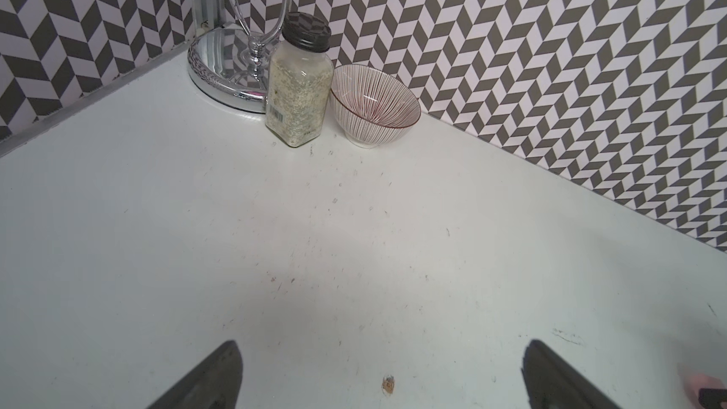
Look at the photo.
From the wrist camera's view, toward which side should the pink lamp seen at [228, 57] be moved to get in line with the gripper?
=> right
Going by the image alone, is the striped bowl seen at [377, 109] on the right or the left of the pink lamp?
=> right
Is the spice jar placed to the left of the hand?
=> yes
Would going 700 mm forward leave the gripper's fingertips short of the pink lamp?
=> no
